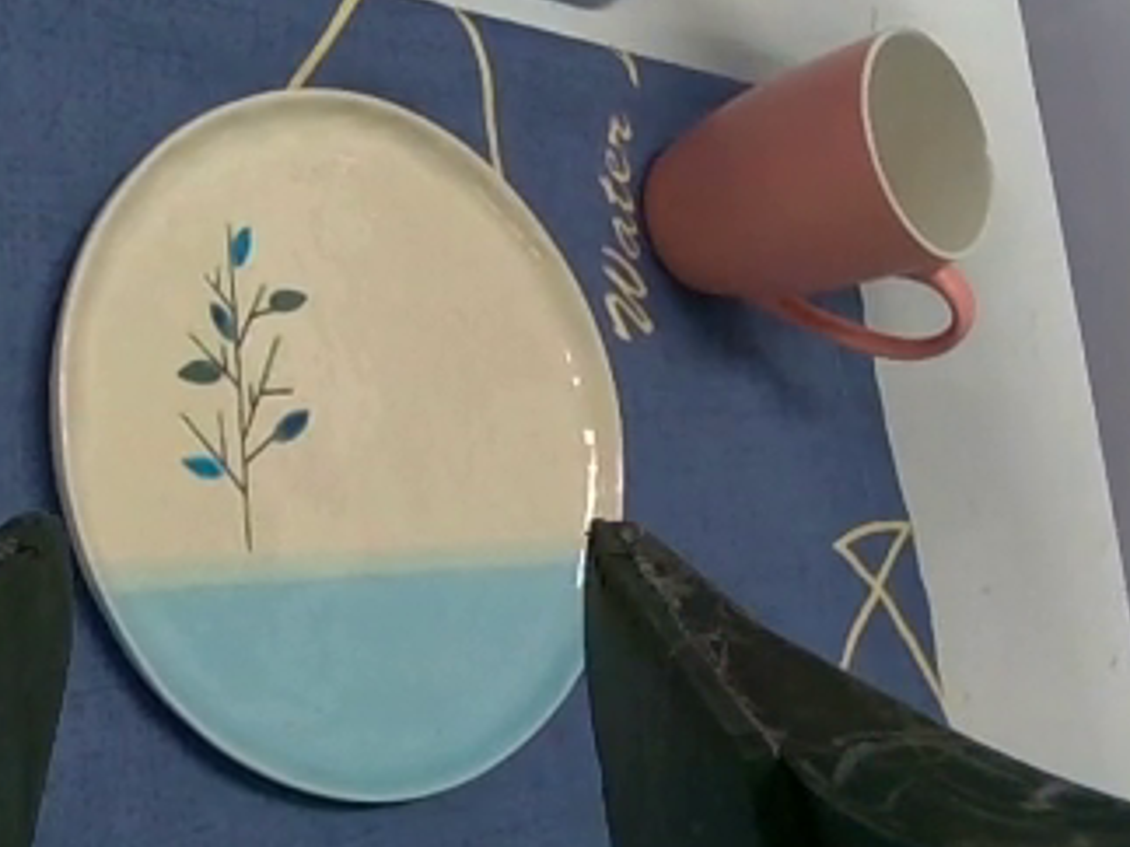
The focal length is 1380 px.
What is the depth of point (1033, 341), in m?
0.710
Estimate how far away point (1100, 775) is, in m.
0.673
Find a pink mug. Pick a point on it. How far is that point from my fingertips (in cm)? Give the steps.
Where the fingertips would meet: at (322, 549), depth: about 14.9 cm
Pink mug: at (841, 190), depth: about 44.9 cm
Forward = object depth - fingertip depth = 44.9 - 14.9 = 30.0 cm
Right of the fingertips: about 15.9 cm
Down from the fingertips: about -8.3 cm
Total distance = sqrt(forward^2 + right^2 + down^2) = sqrt(30.0^2 + 15.9^2 + (-8.3)^2) = 35.0 cm
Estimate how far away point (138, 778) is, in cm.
34.7
